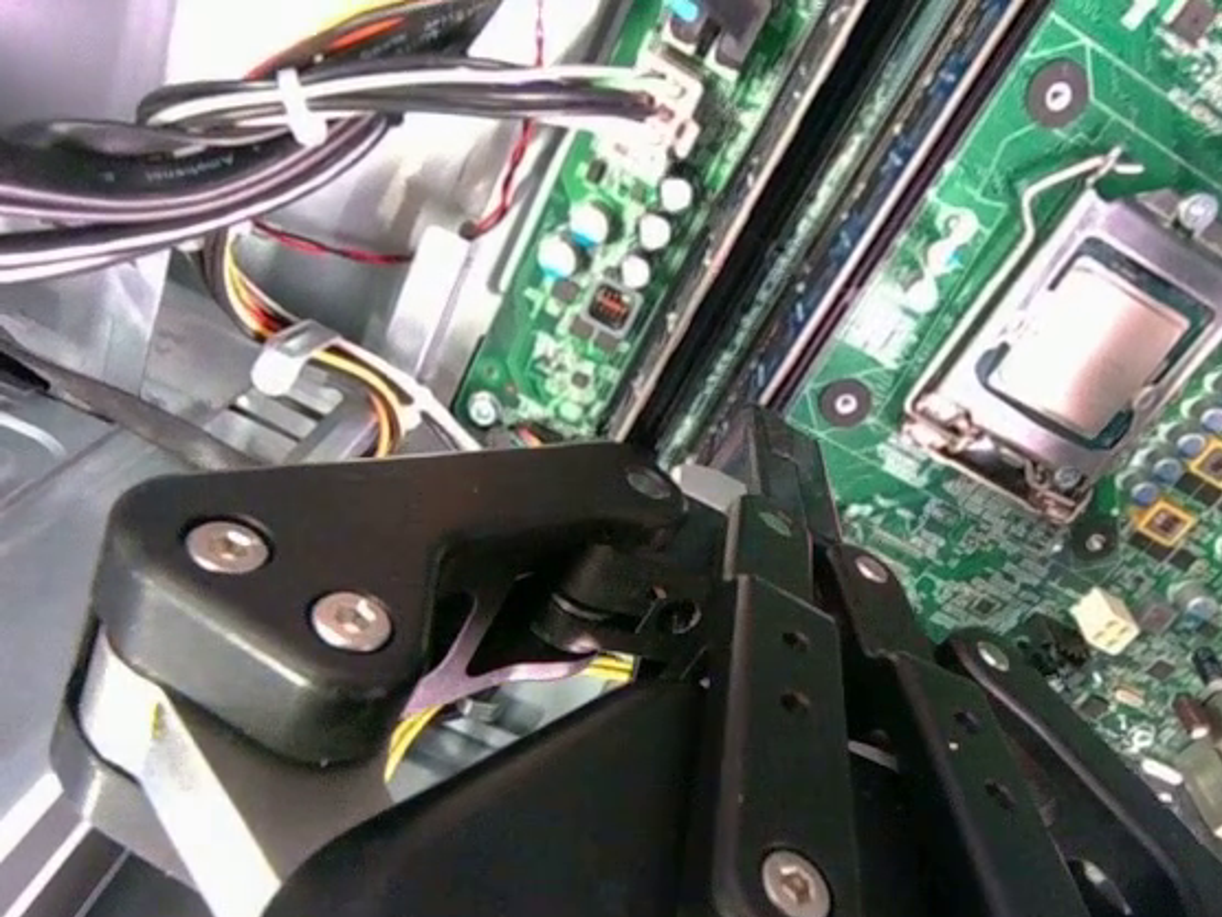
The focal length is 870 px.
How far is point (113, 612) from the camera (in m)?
0.07
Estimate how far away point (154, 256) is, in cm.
14.9
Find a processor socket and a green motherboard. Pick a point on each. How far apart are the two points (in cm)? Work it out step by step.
Processor socket: at (1047, 383), depth ≈ 19.4 cm
Green motherboard: at (638, 225), depth ≈ 17.5 cm
Offset in the image plane ≈ 9.4 cm
Depth offset = 19.4 - 17.5 = 1.9 cm
Distance = √(offset in the image plane² + depth offset²) = √(9.4² + 1.9²) = 9.6 cm
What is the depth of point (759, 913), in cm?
6.1
